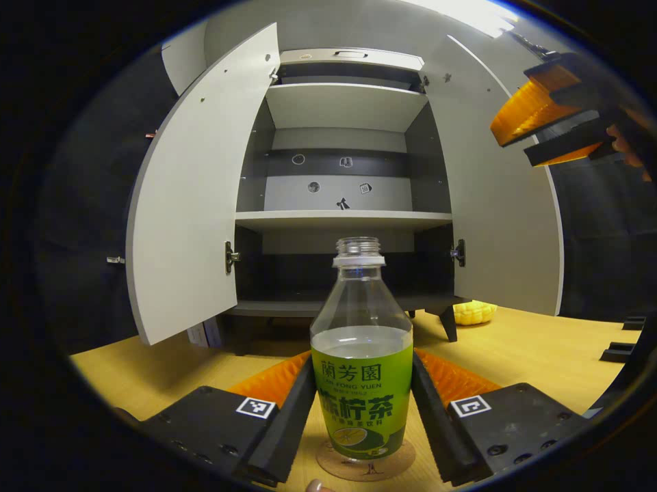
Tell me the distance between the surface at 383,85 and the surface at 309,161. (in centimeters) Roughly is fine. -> 45cm
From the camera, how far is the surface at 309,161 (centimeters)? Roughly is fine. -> 71cm
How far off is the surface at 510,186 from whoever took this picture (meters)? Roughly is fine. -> 0.24m
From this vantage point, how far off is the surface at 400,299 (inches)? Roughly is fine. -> 18in
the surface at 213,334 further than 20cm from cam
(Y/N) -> Y
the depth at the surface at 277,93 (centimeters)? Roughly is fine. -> 50cm
